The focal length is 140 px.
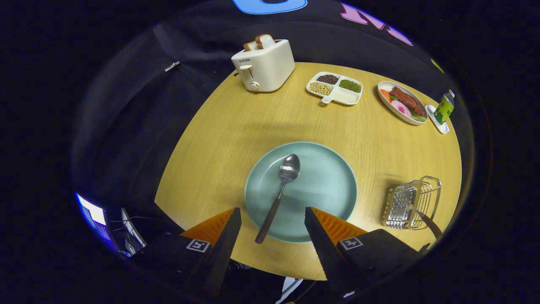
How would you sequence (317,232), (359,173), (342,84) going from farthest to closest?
(342,84)
(359,173)
(317,232)

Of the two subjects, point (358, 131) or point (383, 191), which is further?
point (358, 131)

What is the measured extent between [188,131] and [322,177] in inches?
18.04

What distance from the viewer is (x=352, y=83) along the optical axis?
33.1 centimetres

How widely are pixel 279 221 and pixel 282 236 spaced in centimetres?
3.3

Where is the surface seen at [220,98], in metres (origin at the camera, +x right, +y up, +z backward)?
(-0.207, 0.261, -0.462)

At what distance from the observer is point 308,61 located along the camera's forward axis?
1.524 feet

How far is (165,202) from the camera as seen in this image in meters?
0.321

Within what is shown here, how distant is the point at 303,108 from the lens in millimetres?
340

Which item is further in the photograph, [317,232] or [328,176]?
[328,176]

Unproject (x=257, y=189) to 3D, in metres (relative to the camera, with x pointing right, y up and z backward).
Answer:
(-0.032, -0.071, -0.260)

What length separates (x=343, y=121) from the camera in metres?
0.294

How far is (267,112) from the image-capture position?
36.3 centimetres

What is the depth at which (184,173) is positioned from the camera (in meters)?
0.345

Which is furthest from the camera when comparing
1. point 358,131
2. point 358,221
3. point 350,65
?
point 350,65

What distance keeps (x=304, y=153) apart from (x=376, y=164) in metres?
0.160

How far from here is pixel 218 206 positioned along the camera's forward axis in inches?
10.92

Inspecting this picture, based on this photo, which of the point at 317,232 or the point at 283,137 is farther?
the point at 283,137

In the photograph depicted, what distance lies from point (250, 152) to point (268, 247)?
9.52 inches

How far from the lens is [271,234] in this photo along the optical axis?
0.212m

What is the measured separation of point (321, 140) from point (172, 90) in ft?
2.679

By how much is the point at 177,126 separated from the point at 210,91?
12.65 inches

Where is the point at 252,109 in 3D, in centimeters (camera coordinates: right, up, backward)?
(-6.1, 16.0, -38.2)
